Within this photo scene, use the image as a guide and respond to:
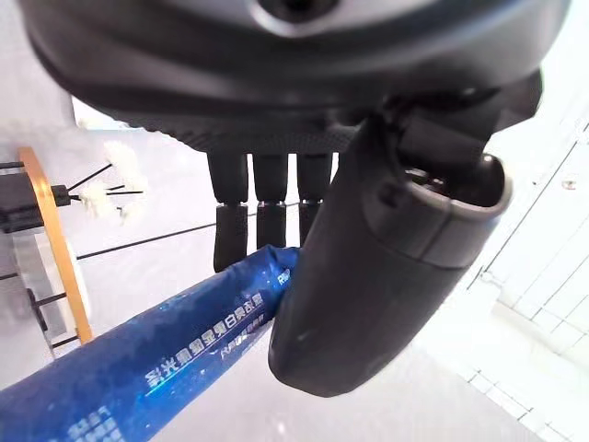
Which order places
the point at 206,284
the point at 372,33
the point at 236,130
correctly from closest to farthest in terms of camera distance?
the point at 372,33
the point at 236,130
the point at 206,284

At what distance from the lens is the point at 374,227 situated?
0.056 meters

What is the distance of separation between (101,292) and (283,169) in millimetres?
505

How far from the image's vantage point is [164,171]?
462mm

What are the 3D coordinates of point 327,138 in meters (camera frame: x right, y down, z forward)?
(0.010, -0.030, 0.092)

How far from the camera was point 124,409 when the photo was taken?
0.065 metres

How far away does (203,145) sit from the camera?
0.076m

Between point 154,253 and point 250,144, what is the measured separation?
1.707 feet

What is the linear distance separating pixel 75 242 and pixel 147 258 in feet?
0.396

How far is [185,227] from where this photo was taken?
0.548 m

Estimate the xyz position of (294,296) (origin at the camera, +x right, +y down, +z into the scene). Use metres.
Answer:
(0.000, 0.018, 0.078)

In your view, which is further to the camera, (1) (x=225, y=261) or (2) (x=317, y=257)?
(1) (x=225, y=261)

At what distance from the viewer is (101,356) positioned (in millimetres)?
69

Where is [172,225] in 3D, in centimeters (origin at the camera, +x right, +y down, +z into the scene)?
(-23.2, -1.0, 52.4)

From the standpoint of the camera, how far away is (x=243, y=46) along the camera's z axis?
0.045 meters

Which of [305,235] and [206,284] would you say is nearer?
[206,284]

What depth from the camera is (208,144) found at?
0.246 ft

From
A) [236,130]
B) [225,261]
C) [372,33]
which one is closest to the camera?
[372,33]

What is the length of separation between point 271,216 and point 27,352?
21.66 inches

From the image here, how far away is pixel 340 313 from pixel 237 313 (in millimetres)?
40

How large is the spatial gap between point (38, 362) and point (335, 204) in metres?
0.644

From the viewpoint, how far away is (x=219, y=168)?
132mm
